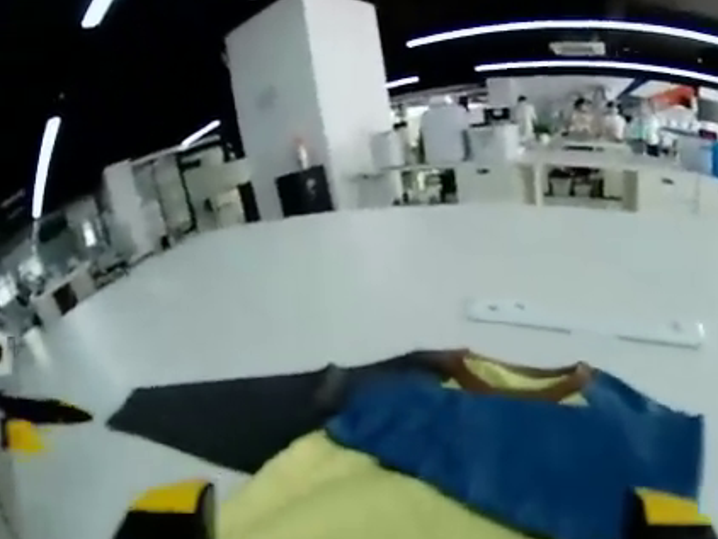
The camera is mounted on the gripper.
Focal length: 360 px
> Taking 2000 centimetres as the threshold, is point (407, 92) beyond it from the camera? Write 1 for yes and 0 for no.
0
> How far from the camera would you say point (415, 381) is?
32.4 centimetres, roughly.
> hey which is further back, point (649, 266) or point (574, 320)
point (649, 266)
> Depth estimate for point (220, 487), please.
It's about 25.6 centimetres away.
> Determine whether point (364, 201) is located at a distance greater than 190 centimetres from the camera. Write 1 for yes and 0 for no.
1
> Report the depth value at point (286, 514).
About 21.3 centimetres.
> What is the direct line distance between point (574, 320) and point (364, 201)?
About 276.6 centimetres.
